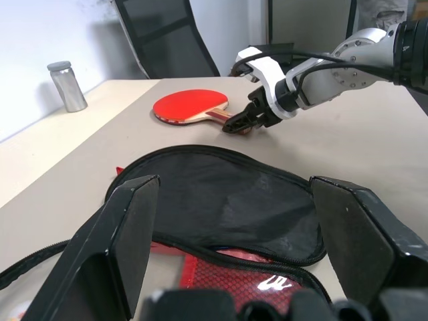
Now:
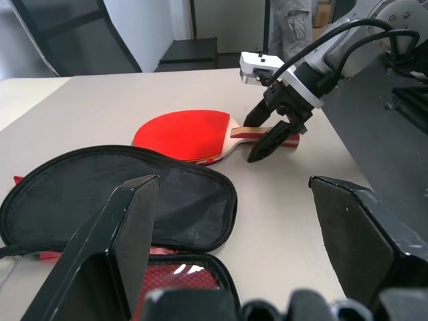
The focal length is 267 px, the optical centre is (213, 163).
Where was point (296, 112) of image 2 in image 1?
moved
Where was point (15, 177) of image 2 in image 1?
[117, 168]
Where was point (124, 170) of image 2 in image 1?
[213, 171]
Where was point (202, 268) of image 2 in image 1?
[296, 283]
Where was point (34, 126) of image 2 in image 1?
[129, 123]
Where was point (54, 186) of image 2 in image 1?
hidden
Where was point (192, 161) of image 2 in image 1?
[281, 168]
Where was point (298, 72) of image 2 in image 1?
moved
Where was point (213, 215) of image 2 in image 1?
[306, 228]
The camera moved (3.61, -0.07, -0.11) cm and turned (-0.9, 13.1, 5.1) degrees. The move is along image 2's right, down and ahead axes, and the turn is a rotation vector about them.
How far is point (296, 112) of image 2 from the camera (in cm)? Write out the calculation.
Match in image 1: it moved, so can't triangulate
Estimated depth ≈ 32.1 cm
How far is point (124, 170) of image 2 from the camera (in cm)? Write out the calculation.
Match in image 1: (213, 171)
Lens distortion: small
With the camera's turn undone = (213, 171) rotated by (0.9, -13.1, -5.1) degrees = (152, 170)
Disparity in x = 152 − 124 = 28 px
Pixels from centre = 152 − 213 = -61 px
Depth = (focal length × move right − pixels from centre × move ahead) ÷ disparity = (267 × 3.61 − (-61) × (-0.11)) ÷ 28 = (963.87 − 6.71) ÷ 28 = 957.16 ÷ 28 = 34.2 cm
